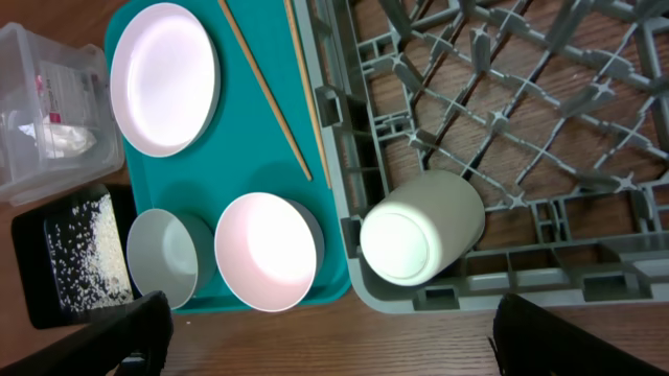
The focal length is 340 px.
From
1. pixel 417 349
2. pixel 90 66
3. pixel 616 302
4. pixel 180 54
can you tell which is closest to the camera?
pixel 616 302

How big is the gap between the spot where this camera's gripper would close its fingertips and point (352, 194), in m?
0.156

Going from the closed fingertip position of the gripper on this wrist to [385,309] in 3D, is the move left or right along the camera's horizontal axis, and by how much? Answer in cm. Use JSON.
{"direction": "right", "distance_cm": 3.7}

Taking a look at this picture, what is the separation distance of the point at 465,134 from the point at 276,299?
242 millimetres

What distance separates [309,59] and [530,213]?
21.4cm

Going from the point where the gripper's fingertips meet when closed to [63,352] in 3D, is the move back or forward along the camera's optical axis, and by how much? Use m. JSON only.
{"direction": "back", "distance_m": 0.034}

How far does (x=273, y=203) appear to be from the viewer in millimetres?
359

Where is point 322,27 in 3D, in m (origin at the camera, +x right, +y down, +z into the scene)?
(-0.007, -0.121, 0.258)

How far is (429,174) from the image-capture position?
0.271 meters

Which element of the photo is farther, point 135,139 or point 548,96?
point 135,139

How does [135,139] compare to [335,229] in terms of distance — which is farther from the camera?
[135,139]

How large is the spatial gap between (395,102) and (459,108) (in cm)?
5.9

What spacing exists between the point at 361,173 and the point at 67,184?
47.7 centimetres

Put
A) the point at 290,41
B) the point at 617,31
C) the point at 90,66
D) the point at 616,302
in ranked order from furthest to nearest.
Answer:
the point at 90,66 → the point at 290,41 → the point at 617,31 → the point at 616,302

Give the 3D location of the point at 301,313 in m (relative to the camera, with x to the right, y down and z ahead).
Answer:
(-0.034, 0.143, 0.381)

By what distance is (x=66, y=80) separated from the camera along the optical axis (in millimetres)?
428

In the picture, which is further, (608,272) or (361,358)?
(361,358)

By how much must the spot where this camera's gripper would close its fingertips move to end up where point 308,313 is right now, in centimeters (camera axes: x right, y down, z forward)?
(-2.5, 10.7, 28.2)

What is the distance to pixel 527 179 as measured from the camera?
27.6 cm

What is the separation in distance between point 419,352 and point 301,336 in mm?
132

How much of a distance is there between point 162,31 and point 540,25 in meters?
0.416

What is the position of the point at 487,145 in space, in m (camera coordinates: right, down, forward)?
(0.133, -0.035, 0.287)

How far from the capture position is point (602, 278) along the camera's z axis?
19.8cm

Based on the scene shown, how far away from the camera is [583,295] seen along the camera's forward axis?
18.6cm

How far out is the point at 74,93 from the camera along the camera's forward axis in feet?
1.426

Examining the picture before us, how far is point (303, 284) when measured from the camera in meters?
0.344

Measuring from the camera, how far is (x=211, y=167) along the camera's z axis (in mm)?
417
